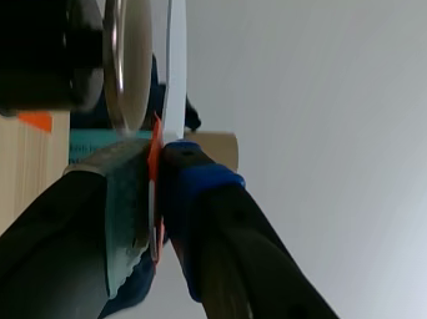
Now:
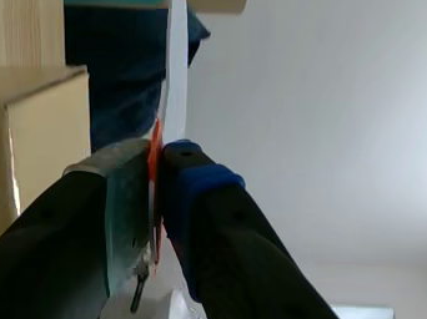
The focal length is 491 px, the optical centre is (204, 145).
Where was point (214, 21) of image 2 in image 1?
hidden
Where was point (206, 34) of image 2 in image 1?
hidden
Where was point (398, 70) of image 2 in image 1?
[391, 225]
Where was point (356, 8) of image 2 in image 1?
[343, 168]
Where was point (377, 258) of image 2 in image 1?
out of view
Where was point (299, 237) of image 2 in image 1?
out of view
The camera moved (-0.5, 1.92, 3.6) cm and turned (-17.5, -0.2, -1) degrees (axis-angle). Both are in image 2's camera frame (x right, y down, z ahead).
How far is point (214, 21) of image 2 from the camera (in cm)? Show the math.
In image 1: hidden, so can't triangulate
Depth by eye: about 123.2 cm
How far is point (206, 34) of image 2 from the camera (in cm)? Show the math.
In image 1: hidden, so can't triangulate
Depth by eye: about 74.2 cm
